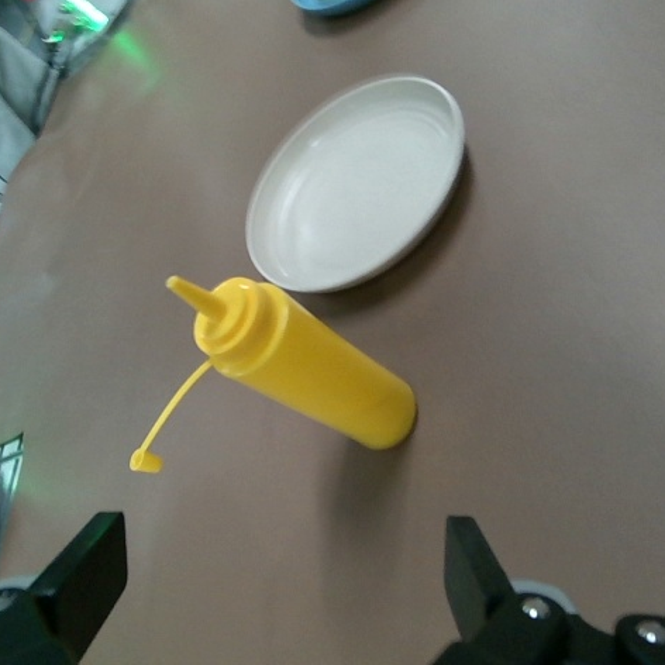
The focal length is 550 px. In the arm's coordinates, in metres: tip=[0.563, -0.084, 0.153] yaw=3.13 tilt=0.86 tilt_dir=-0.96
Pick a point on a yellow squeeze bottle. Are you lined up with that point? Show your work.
Yellow squeeze bottle: pixel (261, 340)
Where the gripper would land if lowered straight down: (475, 575)
Gap right in the picture ≈ -0.028 m
Gap up in the picture ≈ 0.082 m
Picture right, in the arm's axes = (cos(yaw), sin(yaw)) = (cos(3.13), sin(3.13)) = (-1.000, 0.012)
Picture up, in the arm's axes = (-sin(yaw), cos(yaw)) = (-0.012, -1.000)
Move = gap right × picture right + gap up × picture up = -0.028 × (-1.000, 0.012) + 0.082 × (-0.012, -1.000) = (0.027, -0.082) m
Target = tip + move = (0.563, -0.084) + (0.027, -0.082) = (0.590, -0.166) m
Distance to move = √(0.027² + (-0.082)²) = 0.086 m
Lined up (within 0.02 m)? 0.086 ≥ 0.02, so no
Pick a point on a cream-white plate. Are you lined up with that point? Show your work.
Cream-white plate: pixel (352, 189)
Where the gripper would land if lowered straight down: (475, 575)
Gap right in the picture ≈ -0.052 m
Gap up in the picture ≈ 0.295 m
Picture right, in the arm's axes = (cos(yaw), sin(yaw)) = (cos(3.13), sin(3.13)) = (-1.000, 0.012)
Picture up, in the arm's axes = (-sin(yaw), cos(yaw)) = (-0.012, -1.000)
Move = gap right × picture right + gap up × picture up = -0.052 × (-1.000, 0.012) + 0.295 × (-0.012, -1.000) = (0.048, -0.296) m
Target = tip + move = (0.563, -0.084) + (0.048, -0.296) = (0.611, -0.380) m
Distance to move = √(0.048² + (-0.296)²) = 0.300 m
Lined up (within 0.02 m)? 0.300 ≥ 0.02, so no
